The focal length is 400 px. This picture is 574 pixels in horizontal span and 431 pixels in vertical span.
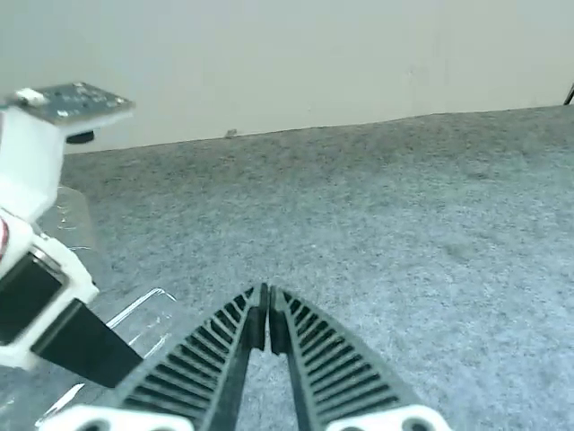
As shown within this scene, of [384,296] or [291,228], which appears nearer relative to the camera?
[384,296]

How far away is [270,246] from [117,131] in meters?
0.231

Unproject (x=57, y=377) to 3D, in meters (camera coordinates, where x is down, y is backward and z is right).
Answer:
(0.088, -0.221, -0.131)

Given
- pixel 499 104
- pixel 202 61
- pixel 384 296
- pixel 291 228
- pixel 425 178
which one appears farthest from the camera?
pixel 499 104

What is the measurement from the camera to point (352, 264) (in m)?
0.280

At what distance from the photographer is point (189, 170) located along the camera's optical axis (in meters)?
0.387

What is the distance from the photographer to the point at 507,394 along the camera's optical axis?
0.203m

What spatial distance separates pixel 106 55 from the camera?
0.373 m

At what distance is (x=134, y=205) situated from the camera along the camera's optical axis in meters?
0.346

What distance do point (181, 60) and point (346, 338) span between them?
0.357m

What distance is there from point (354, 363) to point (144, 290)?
21.1 cm

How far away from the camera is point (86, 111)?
166 millimetres

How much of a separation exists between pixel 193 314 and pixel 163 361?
16.8 cm

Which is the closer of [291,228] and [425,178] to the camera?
[291,228]

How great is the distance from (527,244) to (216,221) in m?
0.231

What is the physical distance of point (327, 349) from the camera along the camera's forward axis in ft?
0.316

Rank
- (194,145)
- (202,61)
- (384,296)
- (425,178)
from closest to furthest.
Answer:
(384,296) < (425,178) < (202,61) < (194,145)

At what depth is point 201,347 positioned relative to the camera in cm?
9.8

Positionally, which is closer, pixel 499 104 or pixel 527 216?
pixel 527 216

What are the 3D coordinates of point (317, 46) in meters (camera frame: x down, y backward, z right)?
(-0.165, -0.393, 0.020)

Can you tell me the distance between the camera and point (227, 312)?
0.377ft

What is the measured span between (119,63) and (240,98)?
4.55 inches

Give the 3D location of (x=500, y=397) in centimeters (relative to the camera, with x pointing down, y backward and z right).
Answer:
(9.0, -20.2, 10.1)
